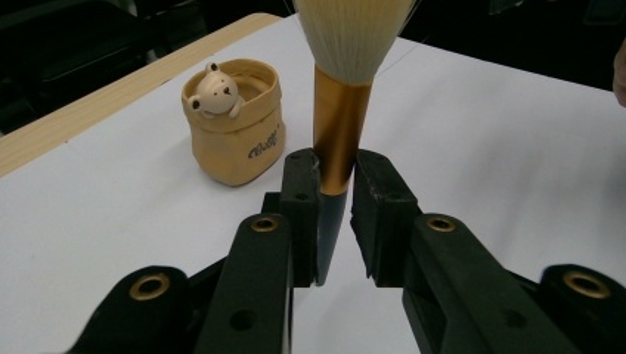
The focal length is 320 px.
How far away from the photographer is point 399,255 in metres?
0.08

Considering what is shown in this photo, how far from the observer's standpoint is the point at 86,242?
9.55 inches

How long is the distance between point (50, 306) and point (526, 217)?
13.82 inches

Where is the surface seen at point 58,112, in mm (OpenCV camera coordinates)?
(-313, -79, 390)

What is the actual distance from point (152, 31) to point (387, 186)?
1.15m

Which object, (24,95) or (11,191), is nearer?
(11,191)

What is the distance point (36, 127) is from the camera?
0.37m

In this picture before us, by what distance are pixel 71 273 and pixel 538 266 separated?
332 millimetres

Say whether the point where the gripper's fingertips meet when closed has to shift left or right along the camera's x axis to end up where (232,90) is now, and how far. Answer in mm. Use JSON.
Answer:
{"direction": "left", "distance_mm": 63}

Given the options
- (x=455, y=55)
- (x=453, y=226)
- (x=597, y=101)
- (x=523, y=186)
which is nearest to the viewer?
(x=453, y=226)

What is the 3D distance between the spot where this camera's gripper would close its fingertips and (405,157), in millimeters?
206

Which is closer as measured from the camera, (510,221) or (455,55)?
(510,221)

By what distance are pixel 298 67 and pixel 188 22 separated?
1601mm

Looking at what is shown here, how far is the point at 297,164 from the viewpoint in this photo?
92mm

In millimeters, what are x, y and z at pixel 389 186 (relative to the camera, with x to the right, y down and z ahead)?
(19, 2, 81)

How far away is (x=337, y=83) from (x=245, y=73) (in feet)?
0.71

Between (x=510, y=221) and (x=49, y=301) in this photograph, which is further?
(x=510, y=221)

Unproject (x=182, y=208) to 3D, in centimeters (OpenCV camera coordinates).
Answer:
(-10.8, 2.6, 26.3)

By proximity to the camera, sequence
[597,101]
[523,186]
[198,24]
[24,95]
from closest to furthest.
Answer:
1. [523,186]
2. [597,101]
3. [24,95]
4. [198,24]

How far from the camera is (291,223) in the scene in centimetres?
7.6

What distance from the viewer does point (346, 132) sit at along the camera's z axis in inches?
3.48

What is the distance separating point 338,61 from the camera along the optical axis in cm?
7.9

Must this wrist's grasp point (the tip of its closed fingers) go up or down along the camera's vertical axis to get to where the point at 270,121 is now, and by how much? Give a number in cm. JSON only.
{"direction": "up", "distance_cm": 4.7}

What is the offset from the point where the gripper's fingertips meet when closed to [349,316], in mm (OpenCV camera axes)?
(13, 87, 93)

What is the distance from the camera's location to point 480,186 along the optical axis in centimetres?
27.6

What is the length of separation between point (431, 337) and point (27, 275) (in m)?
0.28

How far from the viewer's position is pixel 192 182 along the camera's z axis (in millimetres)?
282
